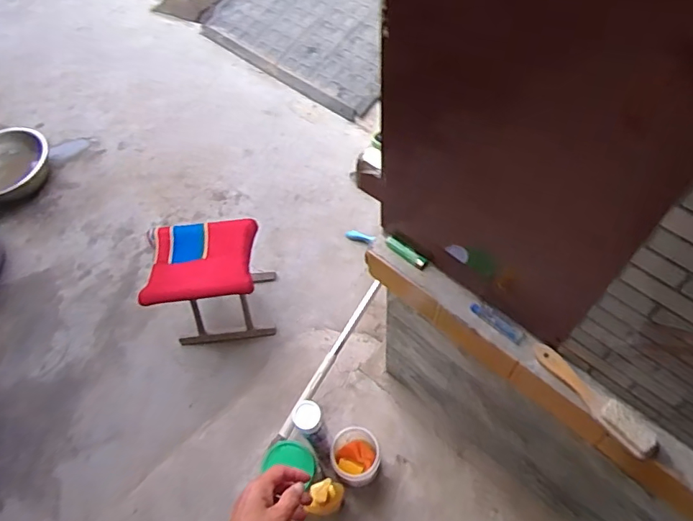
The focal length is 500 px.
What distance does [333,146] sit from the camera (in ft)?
6.429

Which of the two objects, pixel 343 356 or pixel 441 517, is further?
pixel 343 356

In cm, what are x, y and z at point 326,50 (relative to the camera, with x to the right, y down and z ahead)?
(-8.6, -91.5, 217.7)

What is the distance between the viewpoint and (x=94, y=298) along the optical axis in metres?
1.637

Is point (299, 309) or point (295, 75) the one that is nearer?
point (299, 309)

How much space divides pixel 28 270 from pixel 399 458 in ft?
4.536

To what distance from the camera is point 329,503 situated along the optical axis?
3.704 ft

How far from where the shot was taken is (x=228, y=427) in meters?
1.465

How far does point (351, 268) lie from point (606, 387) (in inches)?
41.00

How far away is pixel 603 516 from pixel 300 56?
1.991 meters

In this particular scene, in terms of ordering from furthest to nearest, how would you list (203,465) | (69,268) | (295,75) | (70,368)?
1. (295,75)
2. (69,268)
3. (70,368)
4. (203,465)

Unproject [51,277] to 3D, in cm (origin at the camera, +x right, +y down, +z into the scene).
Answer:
(-102.5, 5.9, 173.7)

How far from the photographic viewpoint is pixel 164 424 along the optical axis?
4.934 ft

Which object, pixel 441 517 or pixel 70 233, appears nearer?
pixel 441 517

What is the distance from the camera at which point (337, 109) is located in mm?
2062

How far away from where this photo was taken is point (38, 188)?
190.8 centimetres

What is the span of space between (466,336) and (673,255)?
384mm

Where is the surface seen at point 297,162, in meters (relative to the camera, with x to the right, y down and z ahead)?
(-0.190, -0.378, 1.925)

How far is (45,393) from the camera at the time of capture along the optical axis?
4.952ft

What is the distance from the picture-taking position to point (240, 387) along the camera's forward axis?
60.71 inches

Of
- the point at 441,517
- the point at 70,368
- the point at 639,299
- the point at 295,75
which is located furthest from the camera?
the point at 295,75

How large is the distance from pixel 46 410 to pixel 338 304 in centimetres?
91.8

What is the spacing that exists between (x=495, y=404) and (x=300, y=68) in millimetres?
1673
